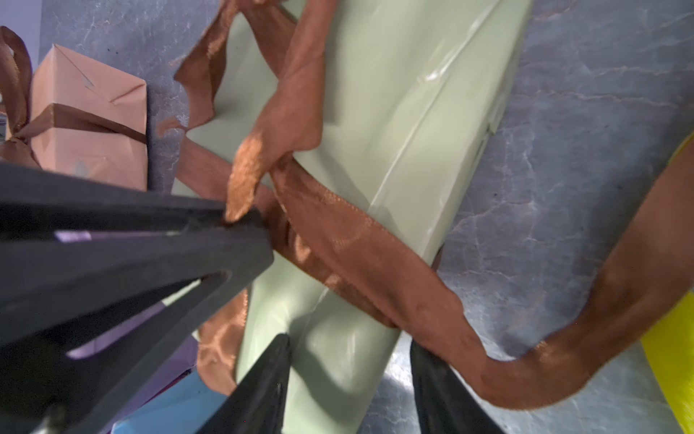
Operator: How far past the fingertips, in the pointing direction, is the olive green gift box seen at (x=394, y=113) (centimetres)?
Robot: 1.9 centimetres in the pointing direction.
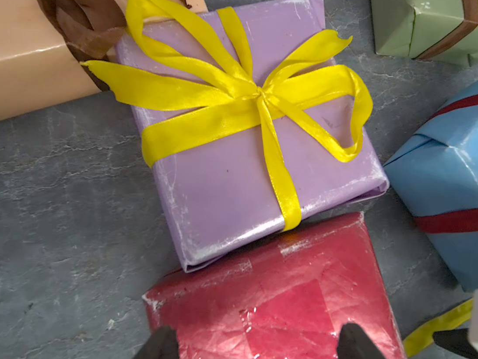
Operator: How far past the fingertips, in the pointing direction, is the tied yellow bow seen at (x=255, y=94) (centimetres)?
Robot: 10.9 centimetres in the pointing direction.
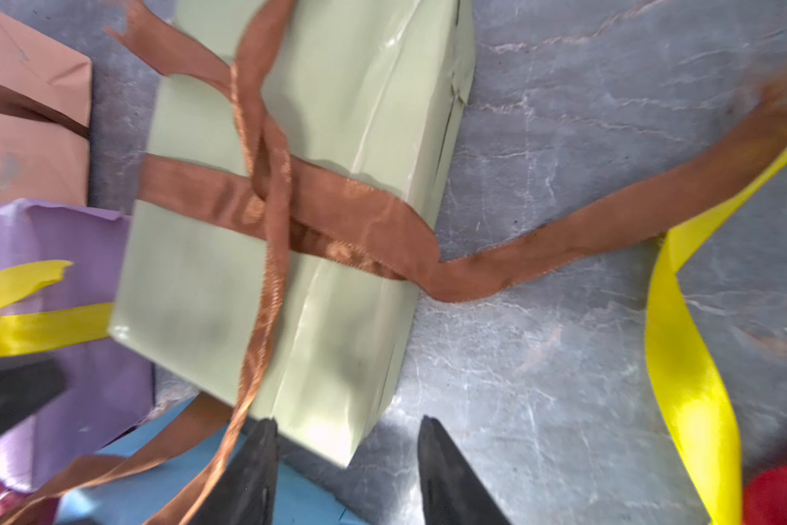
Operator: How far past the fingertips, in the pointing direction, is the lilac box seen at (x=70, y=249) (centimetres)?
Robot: 10.5 centimetres in the pointing direction.
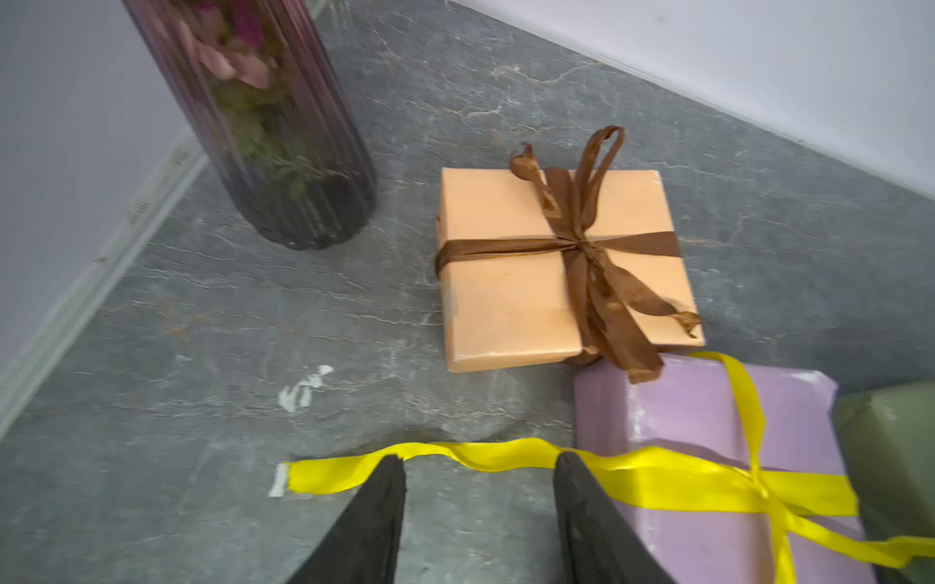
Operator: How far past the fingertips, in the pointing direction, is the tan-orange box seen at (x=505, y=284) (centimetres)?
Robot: 12.7 centimetres in the pointing direction.
